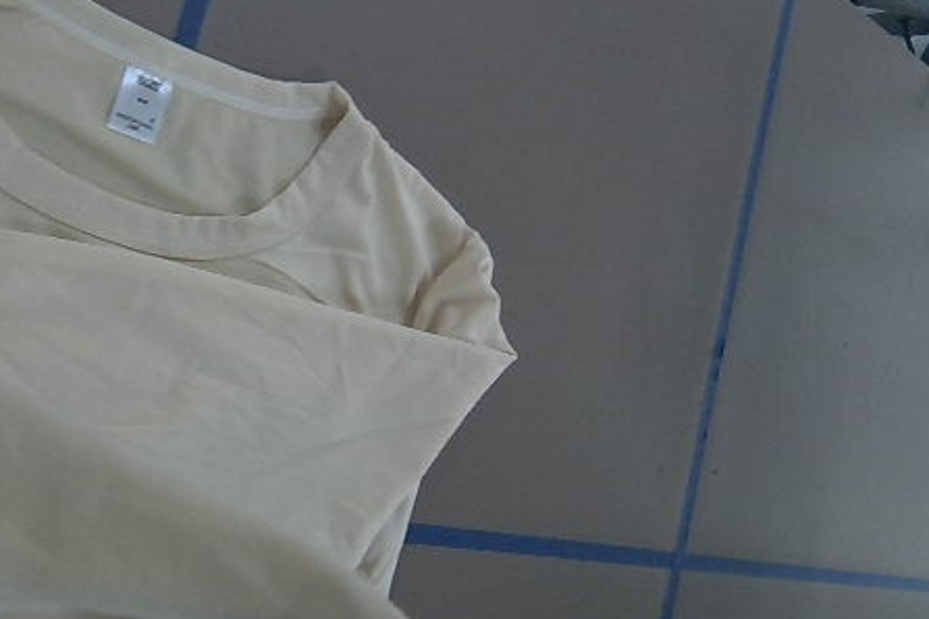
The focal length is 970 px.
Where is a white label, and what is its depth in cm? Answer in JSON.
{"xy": [136, 102], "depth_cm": 37.2}
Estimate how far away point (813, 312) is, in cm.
67.4
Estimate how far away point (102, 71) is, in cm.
36.4
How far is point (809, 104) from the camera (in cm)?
66.3
